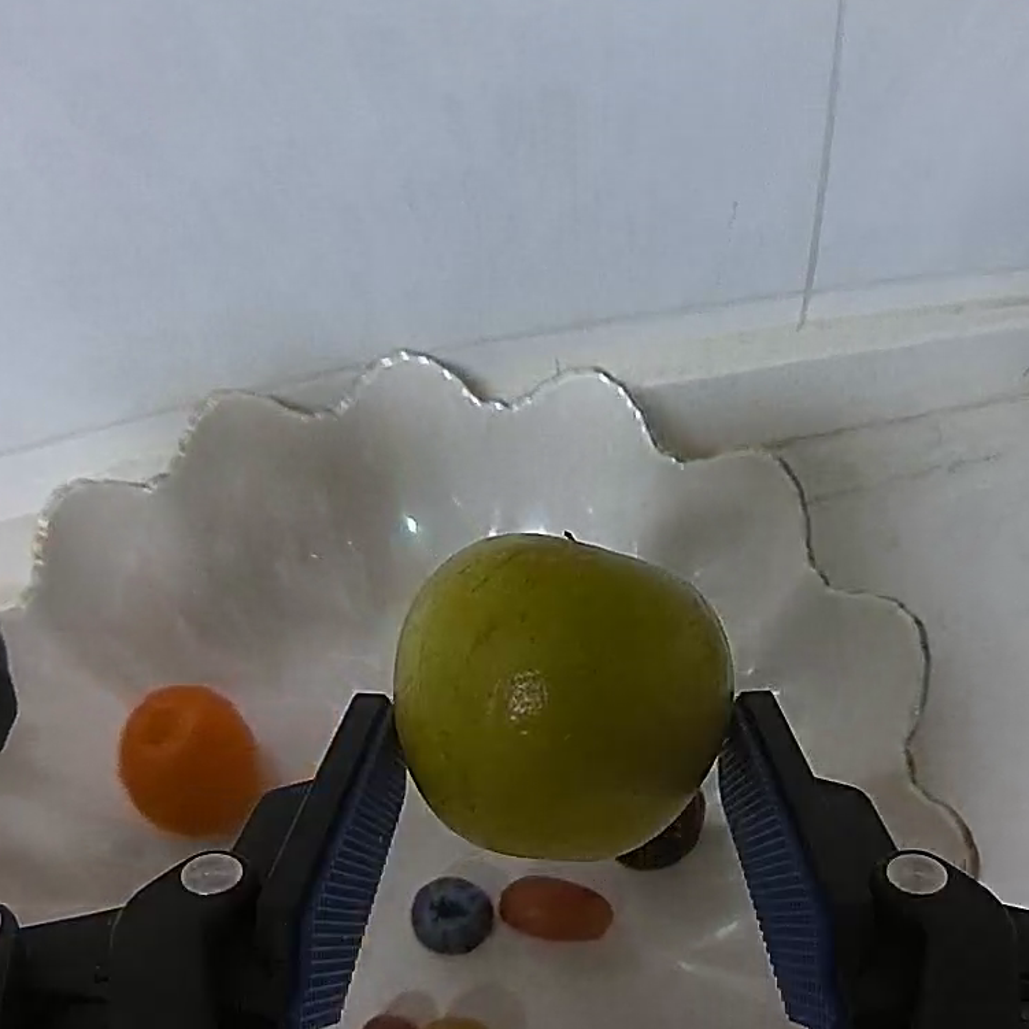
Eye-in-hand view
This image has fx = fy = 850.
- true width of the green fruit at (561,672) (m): 0.044
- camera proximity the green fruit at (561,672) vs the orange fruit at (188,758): green fruit
